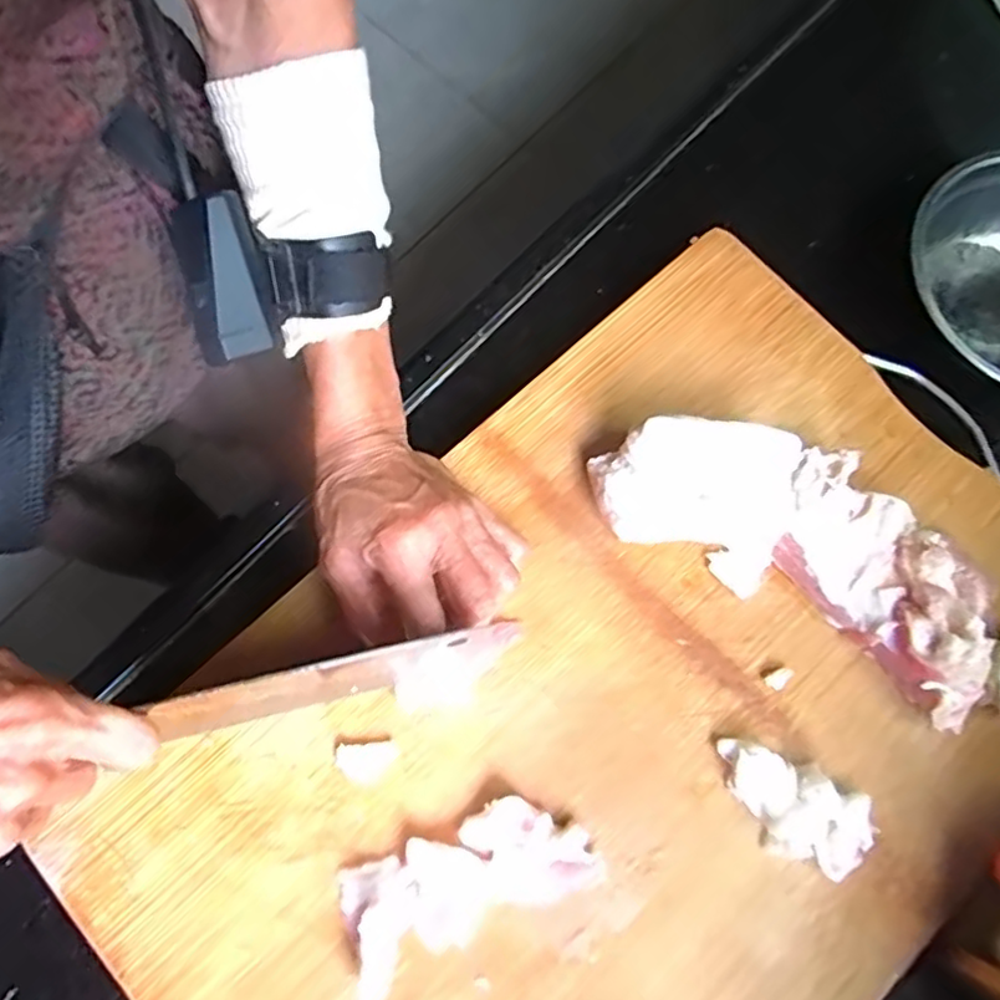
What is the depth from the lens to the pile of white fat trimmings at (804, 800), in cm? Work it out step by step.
Edge pixels: (716, 752), (875, 828)
Actual size parallel to the image plane: about 8.5 cm
Size in pixels = sqrt((875 - 716)^2 + (828 - 752)^2) = 176 px
Focal length: about 730 px
Distance from the camera = focal length * actual size / size in pixels = 730 * 8.5 / 176 = 35.3 cm
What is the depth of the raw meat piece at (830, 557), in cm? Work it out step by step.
Edge pixels: (588, 459), (985, 696)
Actual size parallel to the image plane: about 23.2 cm
Size in pixels = sqrt((985 - 588)^2 + (696 - 459)^2) = 462 px
Distance from the camera = focal length * actual size / size in pixels = 730 * 23.2 / 462 = 36.7 cm
